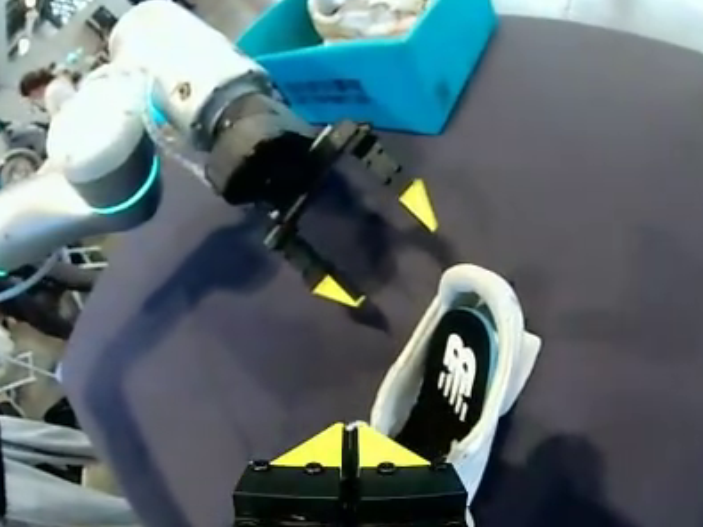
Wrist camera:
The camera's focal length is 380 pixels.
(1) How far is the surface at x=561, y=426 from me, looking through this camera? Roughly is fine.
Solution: 0.25 m.
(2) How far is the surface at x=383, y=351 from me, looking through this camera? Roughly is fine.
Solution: 0.35 m.
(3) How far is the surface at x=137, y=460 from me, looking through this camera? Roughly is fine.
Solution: 0.42 m.
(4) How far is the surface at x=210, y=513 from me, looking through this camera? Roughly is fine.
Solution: 0.34 m.
